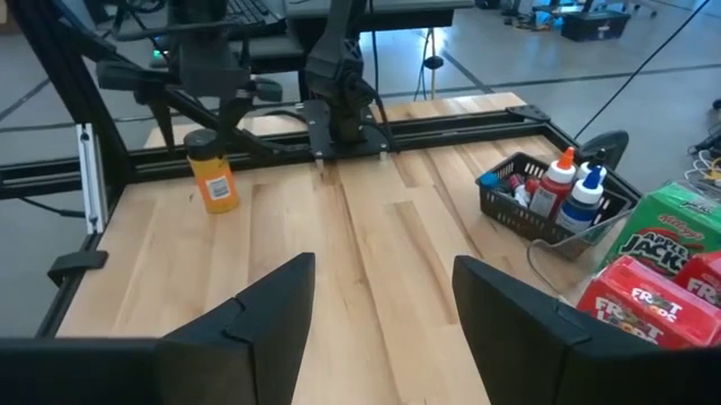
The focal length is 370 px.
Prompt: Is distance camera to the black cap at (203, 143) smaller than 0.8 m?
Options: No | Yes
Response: Yes

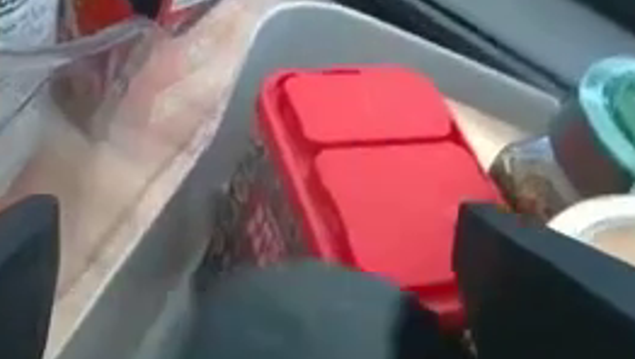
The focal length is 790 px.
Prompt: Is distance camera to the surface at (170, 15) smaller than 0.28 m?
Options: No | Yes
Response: Yes

